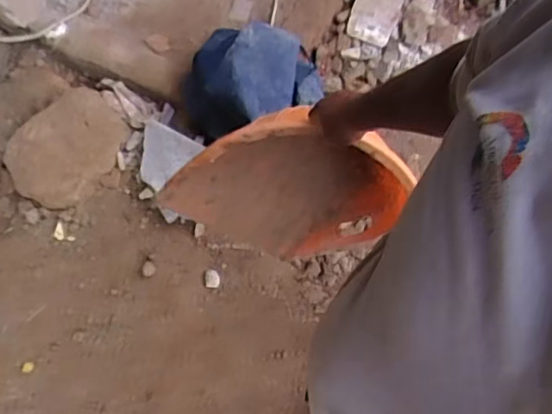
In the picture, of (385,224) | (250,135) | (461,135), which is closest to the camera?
(461,135)

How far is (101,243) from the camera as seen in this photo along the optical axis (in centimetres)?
156.3

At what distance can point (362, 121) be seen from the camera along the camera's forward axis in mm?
721

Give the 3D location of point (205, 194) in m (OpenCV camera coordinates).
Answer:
(-0.133, -0.024, 1.083)

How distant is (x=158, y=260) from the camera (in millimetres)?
1539

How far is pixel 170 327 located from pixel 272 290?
278 millimetres

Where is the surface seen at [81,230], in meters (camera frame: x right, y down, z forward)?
(-0.533, 0.065, 1.572)

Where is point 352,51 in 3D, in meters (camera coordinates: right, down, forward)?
(0.224, -0.458, 1.686)

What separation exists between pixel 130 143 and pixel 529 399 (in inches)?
58.74

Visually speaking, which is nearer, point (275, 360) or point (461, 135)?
point (461, 135)

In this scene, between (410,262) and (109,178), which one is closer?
(410,262)

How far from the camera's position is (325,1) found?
68.08 inches

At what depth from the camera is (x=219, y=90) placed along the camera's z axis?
1400 millimetres

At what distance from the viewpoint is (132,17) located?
175.8cm

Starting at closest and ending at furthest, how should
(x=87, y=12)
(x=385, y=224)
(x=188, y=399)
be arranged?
(x=385, y=224) < (x=188, y=399) < (x=87, y=12)

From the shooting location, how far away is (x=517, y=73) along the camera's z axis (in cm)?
29.1

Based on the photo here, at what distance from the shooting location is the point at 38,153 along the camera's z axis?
5.213ft

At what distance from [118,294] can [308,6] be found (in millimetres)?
1000

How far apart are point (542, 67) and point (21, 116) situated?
169.4 cm

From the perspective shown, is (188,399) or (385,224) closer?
(385,224)

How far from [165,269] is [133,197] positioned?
232 millimetres

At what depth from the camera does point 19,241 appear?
5.197 ft

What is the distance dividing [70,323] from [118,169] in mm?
433
